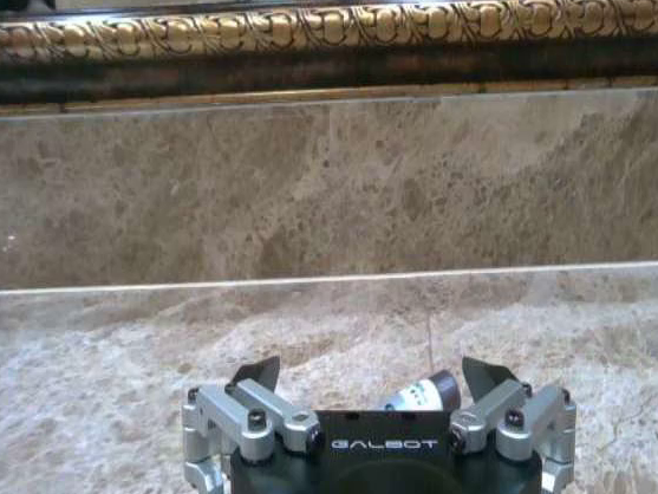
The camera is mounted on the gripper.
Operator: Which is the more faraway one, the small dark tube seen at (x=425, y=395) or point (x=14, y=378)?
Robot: point (x=14, y=378)
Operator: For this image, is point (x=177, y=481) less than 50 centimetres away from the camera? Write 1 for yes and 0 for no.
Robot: 1
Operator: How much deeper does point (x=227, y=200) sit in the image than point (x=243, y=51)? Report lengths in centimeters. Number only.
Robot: 4.7
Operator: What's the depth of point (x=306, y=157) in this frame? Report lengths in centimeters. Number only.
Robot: 33.2
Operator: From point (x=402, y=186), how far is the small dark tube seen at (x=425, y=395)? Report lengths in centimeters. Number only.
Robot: 15.6
